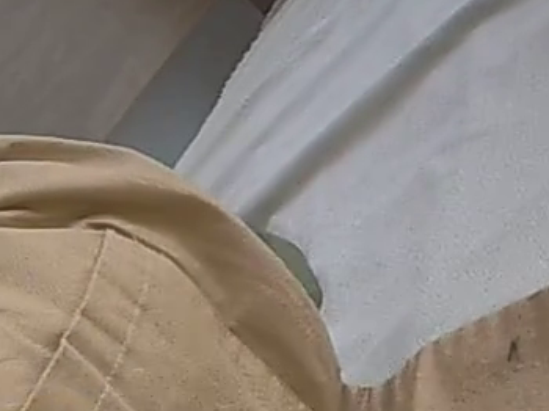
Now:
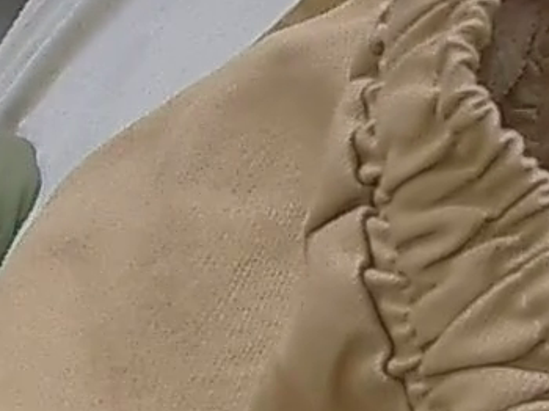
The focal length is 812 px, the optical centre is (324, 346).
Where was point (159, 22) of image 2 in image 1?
[447, 162]
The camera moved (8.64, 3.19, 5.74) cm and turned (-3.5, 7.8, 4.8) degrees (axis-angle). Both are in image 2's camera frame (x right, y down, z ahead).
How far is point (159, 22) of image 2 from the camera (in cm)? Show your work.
In image 1: (447, 162)
Lens distortion: too large to triangulate
Depth by eye ≈ 41.3 cm
